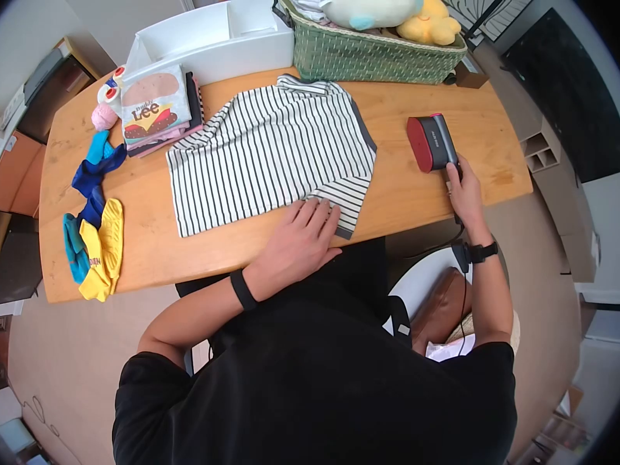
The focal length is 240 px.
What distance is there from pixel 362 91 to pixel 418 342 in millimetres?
815

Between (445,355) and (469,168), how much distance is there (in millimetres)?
641

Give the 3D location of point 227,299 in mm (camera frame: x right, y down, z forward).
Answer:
(-129, 106, 351)

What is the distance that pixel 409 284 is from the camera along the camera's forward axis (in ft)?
2.815

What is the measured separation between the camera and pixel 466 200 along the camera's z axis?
15.17 inches

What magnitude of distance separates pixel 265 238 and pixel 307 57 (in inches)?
14.30

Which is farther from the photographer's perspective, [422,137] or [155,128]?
[422,137]

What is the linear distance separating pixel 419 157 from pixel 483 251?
230mm

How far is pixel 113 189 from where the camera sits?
0.386 m

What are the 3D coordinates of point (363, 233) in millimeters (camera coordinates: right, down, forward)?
(102, 2, 448)

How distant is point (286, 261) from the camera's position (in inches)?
14.25

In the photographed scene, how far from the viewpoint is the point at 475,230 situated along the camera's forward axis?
376mm

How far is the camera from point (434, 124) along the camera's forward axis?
0.407 meters

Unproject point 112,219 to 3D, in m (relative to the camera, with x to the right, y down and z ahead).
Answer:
(-0.411, -0.028, 0.374)

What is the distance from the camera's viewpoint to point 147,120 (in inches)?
12.93

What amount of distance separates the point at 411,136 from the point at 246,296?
0.456m

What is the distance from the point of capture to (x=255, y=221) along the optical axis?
418mm

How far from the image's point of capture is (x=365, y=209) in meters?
0.450

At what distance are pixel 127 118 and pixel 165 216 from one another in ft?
0.709
